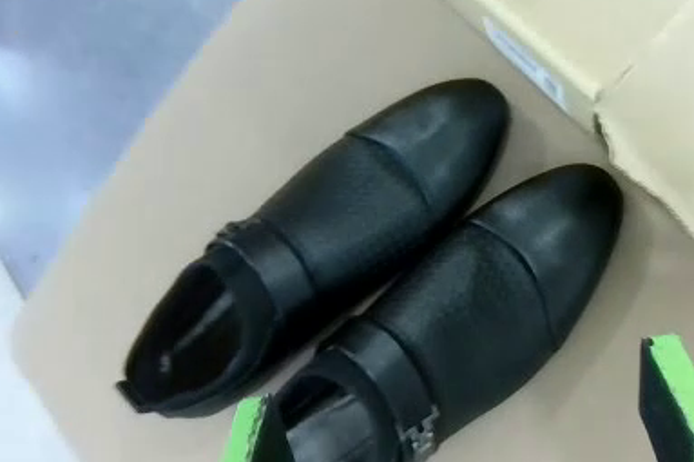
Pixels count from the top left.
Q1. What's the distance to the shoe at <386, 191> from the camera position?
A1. I'd say 13.7 inches.

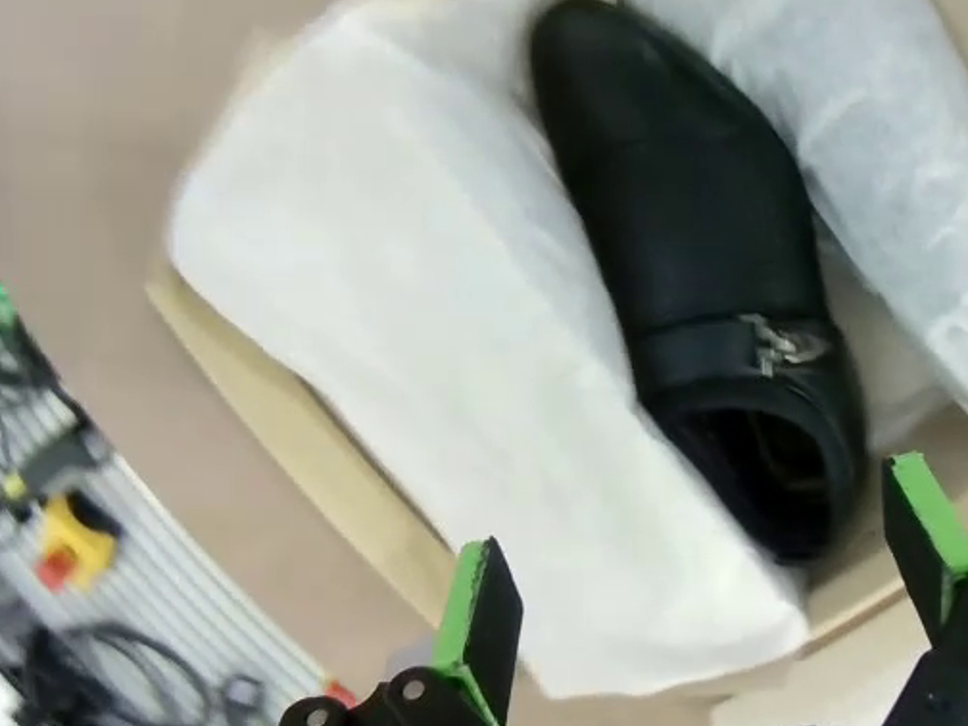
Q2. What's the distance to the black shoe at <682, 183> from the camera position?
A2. I'd say 10.7 inches.

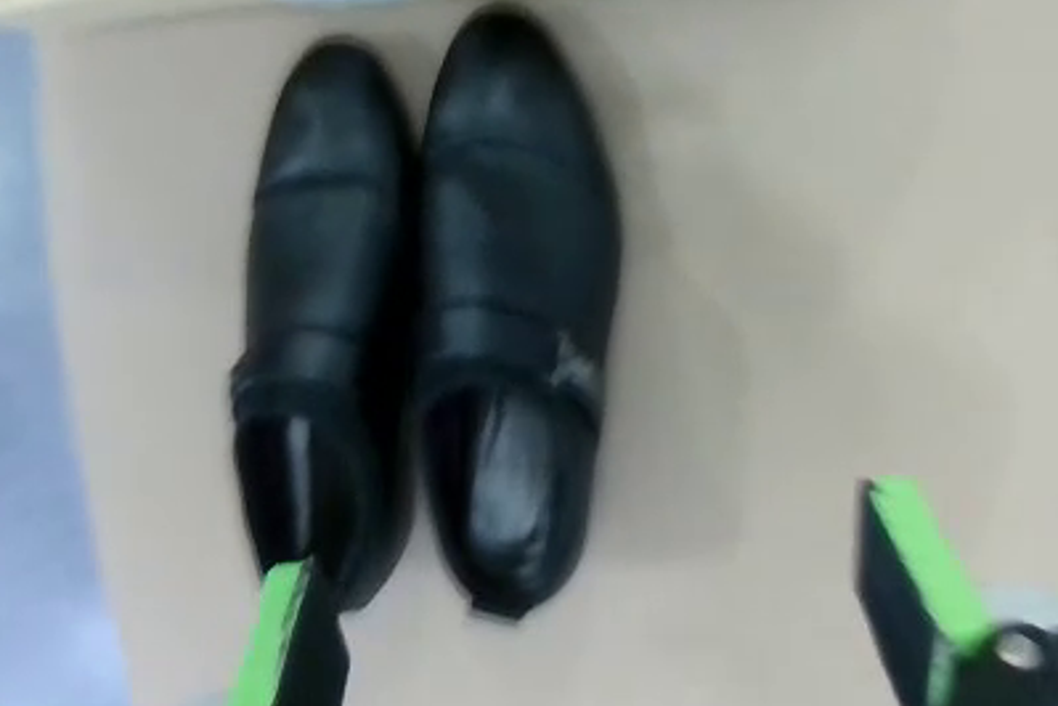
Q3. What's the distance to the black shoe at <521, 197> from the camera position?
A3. I'd say 16.1 inches.

